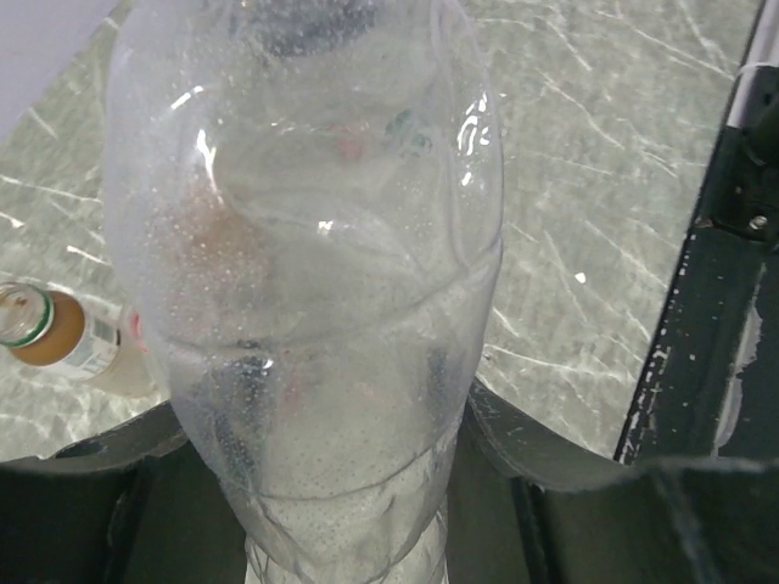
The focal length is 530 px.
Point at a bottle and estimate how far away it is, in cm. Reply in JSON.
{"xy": [60, 337], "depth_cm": 34.1}
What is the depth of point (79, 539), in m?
0.055
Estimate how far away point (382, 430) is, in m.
0.072
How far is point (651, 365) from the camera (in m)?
0.441
